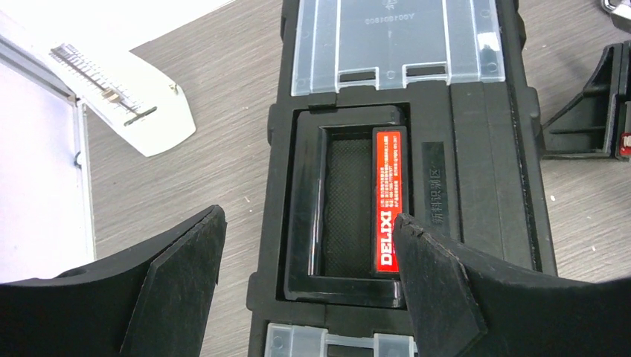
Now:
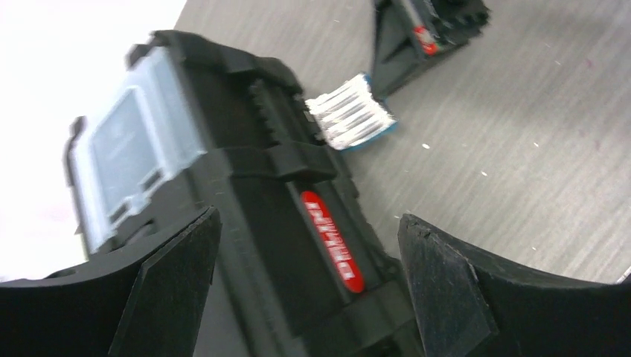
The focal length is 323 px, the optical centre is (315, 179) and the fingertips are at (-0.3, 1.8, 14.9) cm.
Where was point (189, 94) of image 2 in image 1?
[508, 22]
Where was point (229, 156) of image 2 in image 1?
[535, 100]
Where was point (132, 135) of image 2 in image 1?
[407, 17]
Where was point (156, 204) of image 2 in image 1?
[420, 94]
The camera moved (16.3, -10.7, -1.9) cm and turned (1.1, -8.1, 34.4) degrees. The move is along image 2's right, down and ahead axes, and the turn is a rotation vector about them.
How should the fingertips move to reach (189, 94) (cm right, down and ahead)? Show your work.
Same point in image 1: (508, 22)
Lens distortion: small
Corrected for the turn = (508, 22) rotated by (-1.1, 8.1, -34.4) degrees = (436, -82)
Parallax in x = 436 - 189 = 247 px
Pixels from centre = 436 - 315 = 121 px
Depth = (focal length * move right - pixels from centre * move ahead) / parallax = (323 * 16.3 - 121 * (-1.9)) / 247 = (5264.9 - (-229.9)) / 247 = 5494.8 / 247 = 22.2 cm
Right of the camera = (x - centre x) * depth / focal length = (189 - 315) * 22.2 / 323 = -8.7 cm
Down from the camera = (y - centre y) * depth / focal length = (94 - 179) * 22.2 / 323 = -5.8 cm
From the fingertips = (right, down, depth) - fingertips = (-8.7, -5.8, 22.2) - (-0.3, 1.8, 14.9) = (-8.4, -7.6, 7.3) cm
Between the fingers? no
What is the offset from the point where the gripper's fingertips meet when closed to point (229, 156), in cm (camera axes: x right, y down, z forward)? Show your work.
Same point in image 1: (535, 100)
Lens distortion: small
Corrected for the turn = (535, 100) rotated by (-1.1, 8.1, -34.4) degrees = (511, -35)
Parallax in x = 511 - 229 = 282 px
Pixels from centre = 511 - 315 = 196 px
Depth = (focal length * move right - pixels from centre * move ahead) / parallax = (323 * 16.3 - 196 * (-1.9)) / 282 = (5264.9 - (-372.4)) / 282 = 5637.3 / 282 = 20.0 cm
Right of the camera = (x - centre x) * depth / focal length = (229 - 315) * 20.0 / 323 = -5.3 cm
Down from the camera = (y - centre y) * depth / focal length = (156 - 179) * 20.0 / 323 = -1.4 cm
From the fingertips = (right, down, depth) - fingertips = (-5.3, -1.4, 20.0) - (-0.3, 1.8, 14.9) = (-5.0, -3.2, 5.1) cm
Between the fingers? no
